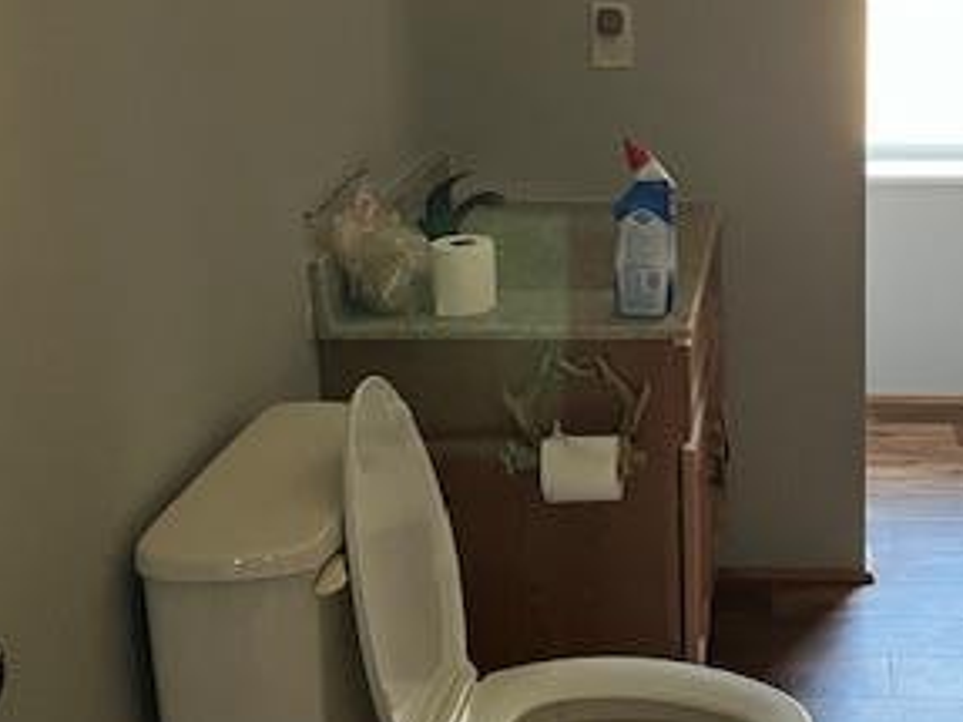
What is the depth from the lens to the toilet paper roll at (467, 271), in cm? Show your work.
Edge pixels: (463, 233), (463, 320)
Physical span parallel to the image plane ≈ 13.3 cm
Span in the image = 320 - 233 = 87 px
Focal length ≈ 1600 px
Distance from the camera = focal length · physical span / span in the image = 1600 · 13.3 / 87 = 244.6 cm
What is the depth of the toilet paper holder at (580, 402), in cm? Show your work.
Edge pixels: (564, 346), (564, 498)
Physical span parallel to the image plane ≈ 23.0 cm
Span in the image = 498 - 346 = 152 px
Distance from the camera = focal length · physical span / span in the image = 1600 · 23.0 / 152 = 242.1 cm
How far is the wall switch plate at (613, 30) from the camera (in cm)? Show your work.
Edge pixels: (613, 0), (613, 69)
Physical span parallel to the image plane ≈ 13.3 cm
Span in the image = 69 - 0 = 69 px
Distance from the camera = focal length · physical span / span in the image = 1600 · 13.3 / 69 = 308.4 cm
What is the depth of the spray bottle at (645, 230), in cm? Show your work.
Edge pixels: (644, 146), (644, 321)
Physical span parallel to the image plane ≈ 26.6 cm
Span in the image = 321 - 146 = 175 px
Distance from the camera = focal length · physical span / span in the image = 1600 · 26.6 / 175 = 243.2 cm
